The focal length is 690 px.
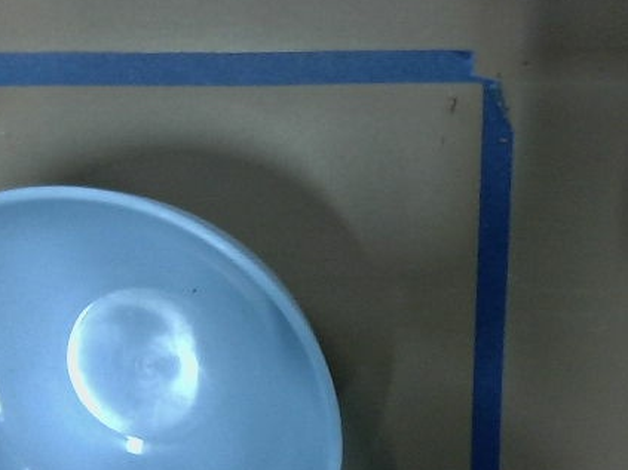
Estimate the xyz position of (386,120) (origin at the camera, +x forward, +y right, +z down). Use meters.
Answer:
(0.211, 0.022, -0.035)

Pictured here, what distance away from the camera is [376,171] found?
21.4 cm

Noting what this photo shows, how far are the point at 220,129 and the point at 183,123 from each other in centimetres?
1.2

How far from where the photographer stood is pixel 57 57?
0.218m

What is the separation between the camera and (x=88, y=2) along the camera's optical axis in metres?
0.214

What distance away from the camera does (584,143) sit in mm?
206

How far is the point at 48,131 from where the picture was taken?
22.3 centimetres

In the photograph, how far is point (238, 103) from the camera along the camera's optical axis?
0.215m

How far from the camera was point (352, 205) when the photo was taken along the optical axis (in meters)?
0.217

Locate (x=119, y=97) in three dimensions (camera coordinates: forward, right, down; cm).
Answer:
(21.9, -5.9, -4.2)

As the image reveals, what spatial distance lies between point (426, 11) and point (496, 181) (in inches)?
2.19

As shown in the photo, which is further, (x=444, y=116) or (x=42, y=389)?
(x=42, y=389)

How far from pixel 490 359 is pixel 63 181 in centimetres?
14.9

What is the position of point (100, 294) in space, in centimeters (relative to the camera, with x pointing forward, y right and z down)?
(22.5, -6.7, 1.9)

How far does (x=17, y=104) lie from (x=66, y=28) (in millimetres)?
28

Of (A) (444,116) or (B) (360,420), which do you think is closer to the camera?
(A) (444,116)

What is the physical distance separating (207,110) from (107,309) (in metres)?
0.071

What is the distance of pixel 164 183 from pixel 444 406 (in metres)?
0.117

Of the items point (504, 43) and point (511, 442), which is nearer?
point (504, 43)

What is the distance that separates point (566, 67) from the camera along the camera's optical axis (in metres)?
0.203

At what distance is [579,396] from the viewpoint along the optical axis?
221 millimetres
